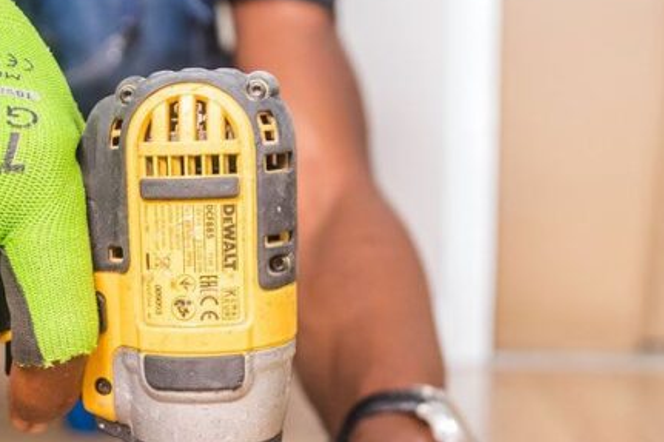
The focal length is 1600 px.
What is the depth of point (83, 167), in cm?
46.2
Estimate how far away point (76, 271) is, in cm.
45.6
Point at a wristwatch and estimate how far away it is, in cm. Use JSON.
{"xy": [430, 416], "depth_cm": 59.5}
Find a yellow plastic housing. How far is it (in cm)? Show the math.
Pixel: (188, 244)
Opposite edges: (113, 421), (201, 82)
Apparent span = sqrt((201 - 113)^2 + (421 - 82)^2) = 350 px
Real span: about 9.8 cm
Depth = focal length * real span / apparent span = 1600 * 9.8 / 350 = 44.8 cm
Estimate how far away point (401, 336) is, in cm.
63.8
